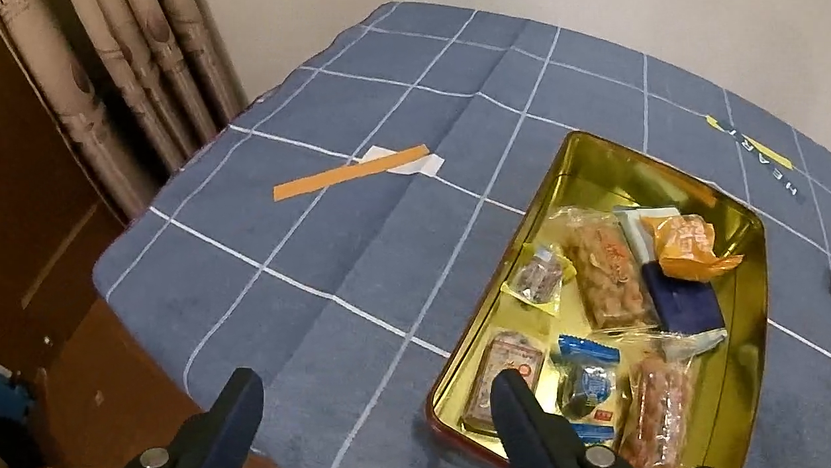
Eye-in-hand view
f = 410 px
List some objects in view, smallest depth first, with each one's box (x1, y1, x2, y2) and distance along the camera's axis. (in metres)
1. clear plastic snack package: [551, 334, 629, 447], 0.192 m
2. yellow snack packet: [641, 215, 743, 282], 0.207 m
3. clear plastic snack package: [462, 330, 545, 435], 0.212 m
4. clear plastic snack package: [550, 207, 658, 333], 0.224 m
5. clear plastic snack package: [501, 244, 575, 316], 0.233 m
6. orange strip: [273, 145, 429, 202], 0.340 m

